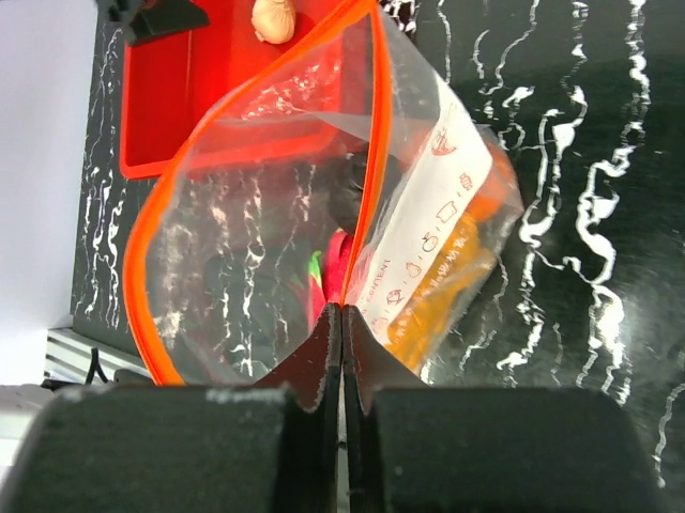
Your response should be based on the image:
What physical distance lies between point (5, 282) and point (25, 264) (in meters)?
0.036

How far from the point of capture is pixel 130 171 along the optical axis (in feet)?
1.505

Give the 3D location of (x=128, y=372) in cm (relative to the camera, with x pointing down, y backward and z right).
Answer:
(15.2, -56.6, -29.6)

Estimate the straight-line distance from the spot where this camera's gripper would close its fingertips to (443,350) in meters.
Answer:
0.229

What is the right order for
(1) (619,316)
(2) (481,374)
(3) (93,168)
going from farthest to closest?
(3) (93,168) > (2) (481,374) > (1) (619,316)

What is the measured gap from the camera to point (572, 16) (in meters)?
0.313

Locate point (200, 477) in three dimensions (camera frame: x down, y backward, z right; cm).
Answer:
(1.5, -3.0, -1.0)

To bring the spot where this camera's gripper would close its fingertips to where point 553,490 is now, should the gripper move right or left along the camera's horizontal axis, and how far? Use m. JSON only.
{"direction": "right", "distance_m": 0.016}

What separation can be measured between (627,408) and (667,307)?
0.246 feet

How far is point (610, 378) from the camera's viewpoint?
29.3cm

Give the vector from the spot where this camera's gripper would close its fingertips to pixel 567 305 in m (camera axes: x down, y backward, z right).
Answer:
(0.013, -0.159, 0.166)

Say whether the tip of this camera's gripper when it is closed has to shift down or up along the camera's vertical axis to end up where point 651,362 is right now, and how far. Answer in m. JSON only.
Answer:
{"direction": "down", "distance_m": 0.050}

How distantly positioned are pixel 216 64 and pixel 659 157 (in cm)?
46.3

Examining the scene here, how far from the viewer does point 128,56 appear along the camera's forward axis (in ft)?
1.532

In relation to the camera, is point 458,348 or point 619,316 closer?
point 619,316

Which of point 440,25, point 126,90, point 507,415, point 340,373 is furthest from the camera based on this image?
point 126,90

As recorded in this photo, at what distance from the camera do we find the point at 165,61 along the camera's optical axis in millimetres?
500

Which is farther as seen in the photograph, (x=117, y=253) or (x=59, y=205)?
(x=59, y=205)

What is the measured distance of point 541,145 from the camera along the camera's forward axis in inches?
12.64

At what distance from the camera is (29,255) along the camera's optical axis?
642 mm

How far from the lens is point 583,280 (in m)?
0.304

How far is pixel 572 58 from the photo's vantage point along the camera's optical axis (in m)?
0.312

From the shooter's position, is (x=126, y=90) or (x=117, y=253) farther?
(x=117, y=253)

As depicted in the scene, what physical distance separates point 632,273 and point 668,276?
2.0 cm

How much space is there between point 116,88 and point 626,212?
668 mm

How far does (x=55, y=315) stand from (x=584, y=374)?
766mm

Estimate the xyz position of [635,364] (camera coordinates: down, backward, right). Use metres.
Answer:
(0.072, -0.286, 0.199)
